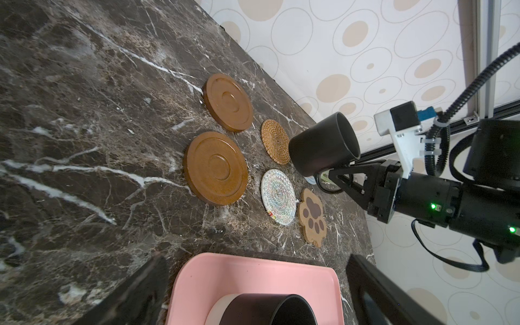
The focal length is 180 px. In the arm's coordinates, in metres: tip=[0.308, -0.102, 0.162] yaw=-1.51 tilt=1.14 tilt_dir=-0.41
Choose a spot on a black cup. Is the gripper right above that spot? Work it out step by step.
Black cup: pixel (324, 148)
Going straight down, the gripper lands at: (151, 267)
Gap right in the image ≈ 0.200 m
Gap up in the image ≈ 0.169 m
Image right, in the arm's axes = (cos(yaw), sin(yaw)) = (cos(-1.51), sin(-1.51)) = (0.061, -0.998)
Image up, in the arm's axes = (-sin(yaw), cos(yaw)) = (0.998, 0.061)
Move = gap right · image right + gap up · image up = 0.200 · (0.061, -0.998) + 0.169 · (0.998, 0.061) = (0.181, -0.189) m
Target = tip + move = (0.308, -0.102) + (0.181, -0.189) = (0.489, -0.291) m
Distance to move = √(0.181² + (-0.189)²) = 0.262 m
Lined up (within 0.02 m)? 0.262 ≥ 0.02, so no
